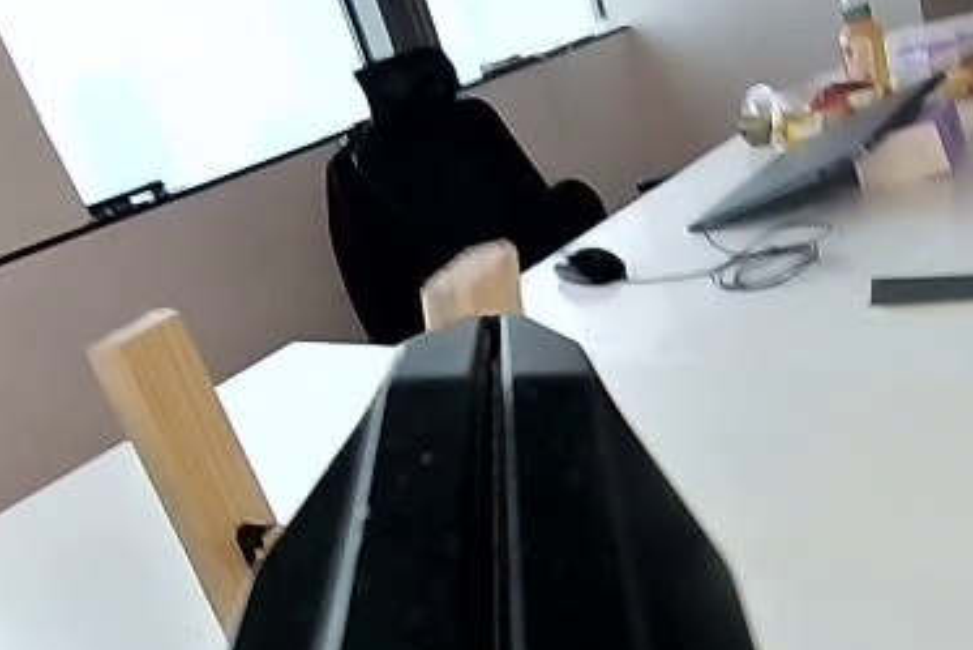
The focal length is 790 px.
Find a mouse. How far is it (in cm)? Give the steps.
Pixel: (593, 264)
Edges: (556, 267), (624, 267)
Size in pixels = 624 - 556 = 68 px
Actual size ≈ 8.4 cm
Depth = focal length · actual size / size in pixels = 790 · 8.4 / 68 = 97.6 cm
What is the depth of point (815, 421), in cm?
52.0
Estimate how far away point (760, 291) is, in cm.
74.7
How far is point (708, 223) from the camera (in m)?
0.968
